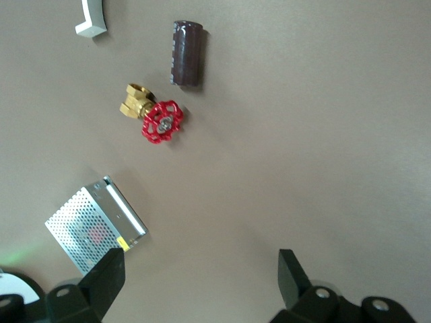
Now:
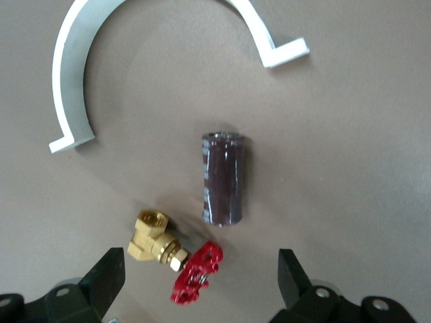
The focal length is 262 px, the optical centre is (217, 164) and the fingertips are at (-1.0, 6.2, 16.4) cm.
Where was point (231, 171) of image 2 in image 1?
[190, 45]
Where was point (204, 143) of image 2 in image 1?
[174, 26]
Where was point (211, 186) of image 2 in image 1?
[175, 55]
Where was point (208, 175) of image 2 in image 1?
[174, 47]
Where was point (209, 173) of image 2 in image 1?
[175, 46]
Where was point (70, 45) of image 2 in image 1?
out of view
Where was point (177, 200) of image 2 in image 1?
[157, 78]
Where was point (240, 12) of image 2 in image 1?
out of view
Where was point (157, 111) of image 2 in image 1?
[149, 11]
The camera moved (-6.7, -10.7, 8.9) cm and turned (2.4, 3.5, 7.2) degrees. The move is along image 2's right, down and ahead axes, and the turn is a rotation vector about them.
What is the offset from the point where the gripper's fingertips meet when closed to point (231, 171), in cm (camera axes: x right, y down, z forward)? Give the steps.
Match in image 1: (190, 45)
Lens distortion: small
Without the rotation = (190, 45) rotated by (-2.4, -3.5, -7.2) degrees = (160, 62)
Shift in y = 62 - 171 = -109 px
Pixels from centre = 62 - 164 = -102 px
Depth = (focal length * move down - pixels from centre * move ahead) / shift = (262 * (-10.7) - (-102) * 8.9) / (-109) = (-2803.4 - (-907.8)) / (-109) = -1895.6 / (-109) = 17.4 cm
Right of the camera = (x - centre x) * depth / focal length = (231 - 217) * 17.4 / 262 = 0.9 cm
Down from the camera = (y - centre y) * depth / focal length = (171 - 164) * 17.4 / 262 = 0.5 cm
From the fingertips = (right, down, depth) - fingertips = (0.9, 0.5, 17.4) - (-1.0, 6.2, 16.4) = (1.9, -5.7, 1.0) cm
Between the fingers? no
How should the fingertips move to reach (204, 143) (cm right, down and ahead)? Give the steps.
Match in image 1: (174, 26)
Lens distortion: small
Without the rotation = (174, 26) rotated by (-2.4, -3.5, -7.2) degrees = (142, 45)
Shift in y = 45 - 143 = -98 px
Pixels from centre = 45 - 164 = -119 px
Depth = (focal length * move down - pixels from centre * move ahead) / shift = (262 * (-10.7) - (-119) * 8.9) / (-98) = (-2803.4 - (-1059.1)) / (-98) = -1744.3 / (-98) = 17.8 cm
Right of the camera = (x - centre x) * depth / focal length = (204 - 217) * 17.8 / 262 = -0.9 cm
Down from the camera = (y - centre y) * depth / focal length = (143 - 164) * 17.8 / 262 = -1.4 cm
From the fingertips = (right, down, depth) - fingertips = (-0.9, -1.4, 17.8) - (-1.0, 6.2, 16.4) = (0.1, -7.6, 1.4) cm
Between the fingers? no
